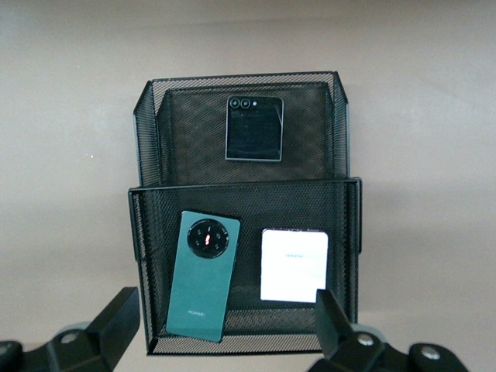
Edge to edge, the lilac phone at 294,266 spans 74mm.
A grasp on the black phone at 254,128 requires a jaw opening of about 69mm.
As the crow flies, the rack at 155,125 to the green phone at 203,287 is 218mm.
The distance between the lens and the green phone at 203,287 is 356mm.
